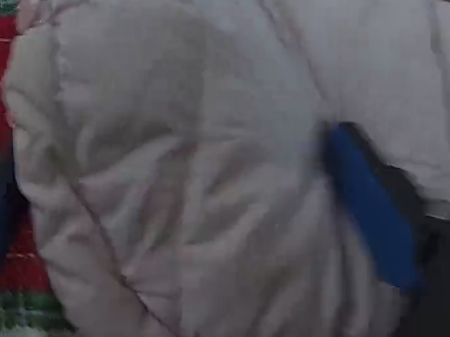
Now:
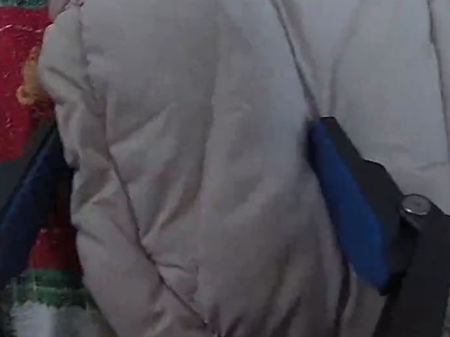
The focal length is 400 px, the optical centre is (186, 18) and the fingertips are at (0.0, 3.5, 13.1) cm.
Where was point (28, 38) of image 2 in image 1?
[3, 50]
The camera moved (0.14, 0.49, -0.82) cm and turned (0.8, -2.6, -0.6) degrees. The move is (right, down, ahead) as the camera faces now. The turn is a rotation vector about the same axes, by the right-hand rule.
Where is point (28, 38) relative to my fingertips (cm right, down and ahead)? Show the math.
Match in image 1: (3, 50)
Lens distortion: too large to triangulate
Depth ≈ 14.5 cm
Right of the camera ≈ -6.1 cm
Down from the camera ≈ 0.8 cm
Offset = (right, down, depth) − fingertips = (-6.1, 0.8, 14.5) − (0.0, 3.5, 13.1) = (-6.1, -2.7, 1.4) cm
If I closed now, would that point be between the fingertips? no
